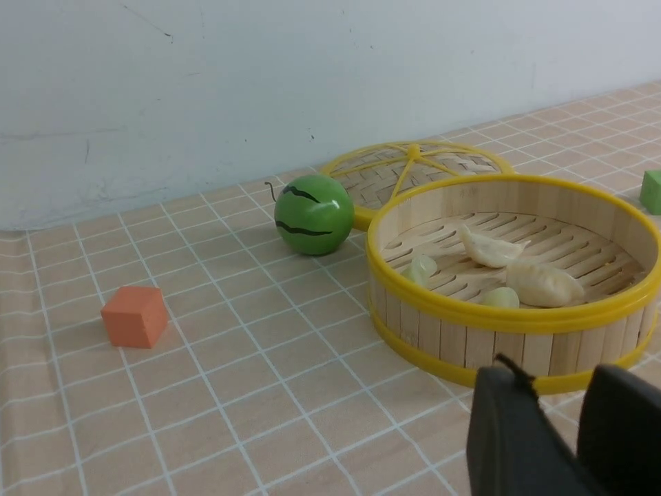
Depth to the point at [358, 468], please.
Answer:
38.0cm
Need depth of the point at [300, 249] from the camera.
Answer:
58.5cm
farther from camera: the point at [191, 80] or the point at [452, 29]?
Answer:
The point at [452, 29]
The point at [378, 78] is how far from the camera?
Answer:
79.0cm
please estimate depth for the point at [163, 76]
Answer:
67.8cm
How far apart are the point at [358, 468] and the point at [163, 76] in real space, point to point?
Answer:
48.2cm
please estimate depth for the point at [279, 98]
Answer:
74.7cm
